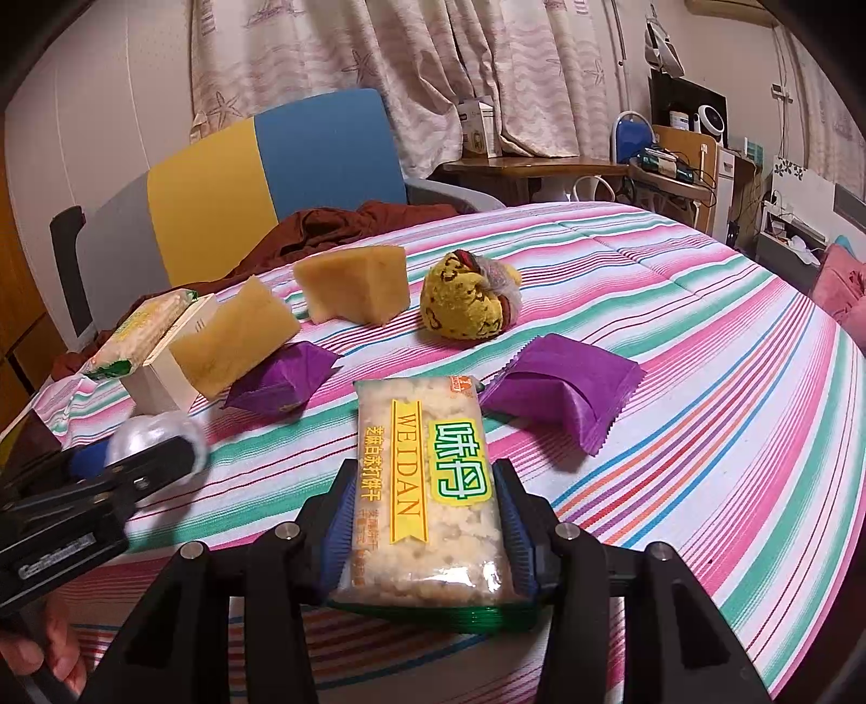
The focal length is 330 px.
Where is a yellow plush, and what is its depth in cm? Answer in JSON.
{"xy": [470, 297], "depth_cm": 17.7}
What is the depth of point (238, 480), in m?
0.143
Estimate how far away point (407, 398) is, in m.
0.136
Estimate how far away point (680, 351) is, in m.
0.164
